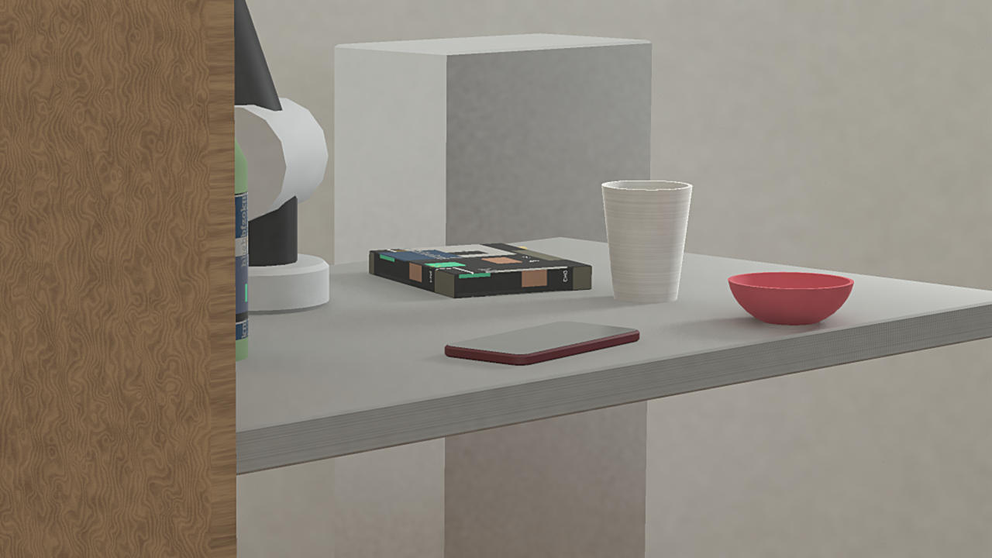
Please report the distance between the lens and the box near column 480, row 270. Report lengths in metres. 2.51
Need depth of the surface at column 307, row 179 from the camera. Report lengths in metres. 2.43
Give the depth of the bowl near column 790, row 296 relative to the camera. Report lengths in metres. 2.33
Of the two, the surface at column 194, row 467 and the phone near column 542, row 343, which is closest to the camera? surface at column 194, row 467
How far is the cup near column 645, row 238 from where the picture was taken? Report lengths in metres. 2.46
ok so the surface at column 759, row 230 and the surface at column 512, row 273, which one is further away from the camera in this shot surface at column 759, row 230
